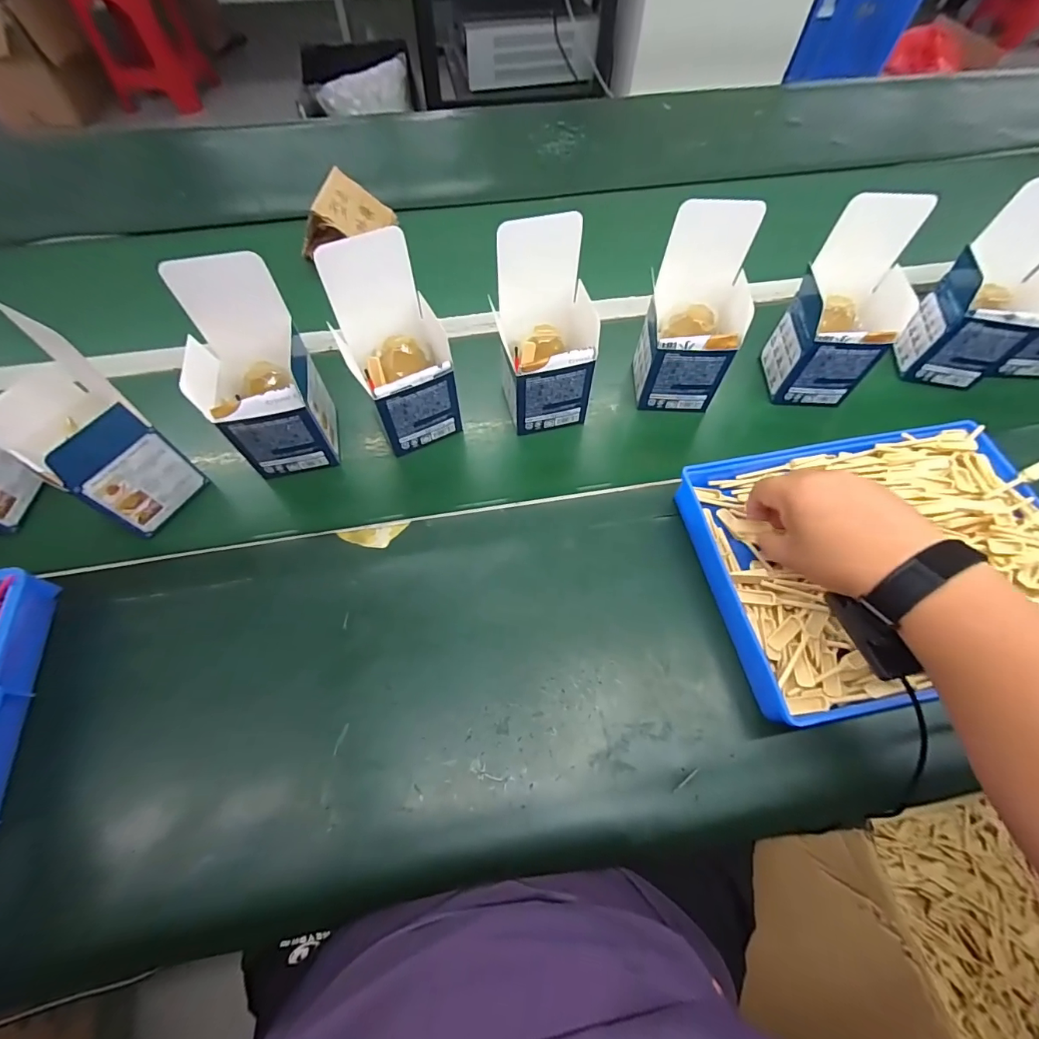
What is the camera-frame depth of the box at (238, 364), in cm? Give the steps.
Opposite edges: (189, 258), (292, 474)
True size across the line of sight: about 22.8 cm
Size in the image = sqrt((292 - 189)^2 + (474 - 258)^2) = 239 px
Focal length: about 450 px
Depth = focal length * true size / size in the image = 450 * 22.8 / 239 = 42.9 cm
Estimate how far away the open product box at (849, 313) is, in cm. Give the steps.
Opposite edges: (922, 193), (793, 405)
True size across the line of sight: about 26.1 cm
Size in the image = sqrt((922 - 793)^2 + (405 - 193)^2) = 248 px
Depth = focal length * true size / size in the image = 450 * 26.1 / 248 = 47.4 cm
